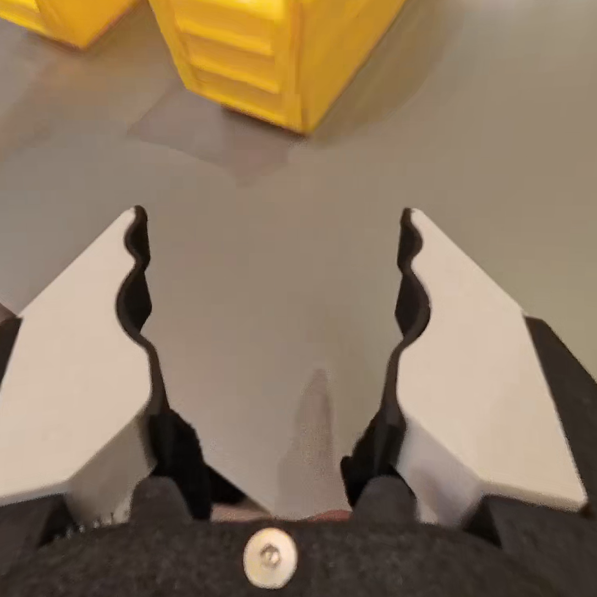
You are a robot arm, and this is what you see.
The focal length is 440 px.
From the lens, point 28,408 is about 3 in away.
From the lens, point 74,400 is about 3 in away.
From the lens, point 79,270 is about 4 in away.
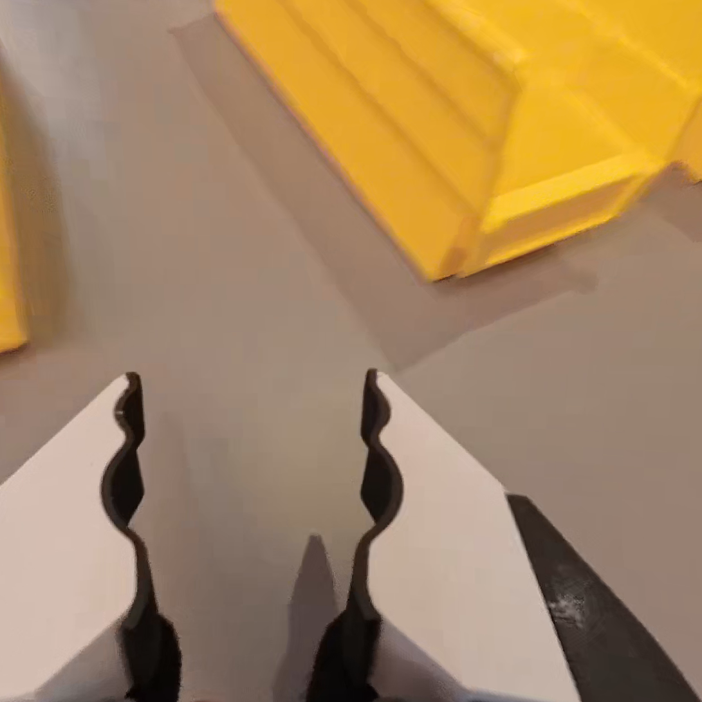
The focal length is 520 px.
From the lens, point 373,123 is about 10 in away.
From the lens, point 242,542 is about 7 in away.
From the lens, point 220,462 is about 8 in away.
